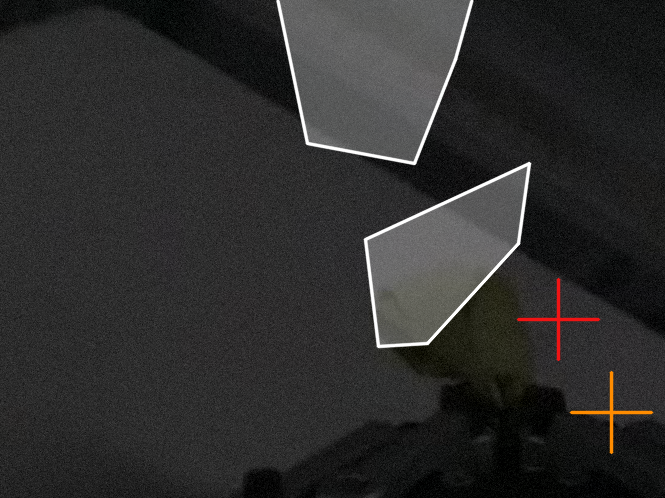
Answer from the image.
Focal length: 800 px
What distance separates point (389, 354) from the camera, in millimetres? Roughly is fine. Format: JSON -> {"value_mm": 463}
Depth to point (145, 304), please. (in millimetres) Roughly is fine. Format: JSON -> {"value_mm": 406}
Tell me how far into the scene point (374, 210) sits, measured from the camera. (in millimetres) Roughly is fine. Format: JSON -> {"value_mm": 599}
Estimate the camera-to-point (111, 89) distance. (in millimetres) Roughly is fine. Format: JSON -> {"value_mm": 552}
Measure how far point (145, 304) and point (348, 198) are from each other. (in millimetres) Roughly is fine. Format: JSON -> {"value_mm": 224}
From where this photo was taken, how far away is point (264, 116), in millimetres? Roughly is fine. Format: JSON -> {"value_mm": 633}
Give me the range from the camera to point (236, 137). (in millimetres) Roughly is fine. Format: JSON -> {"value_mm": 587}
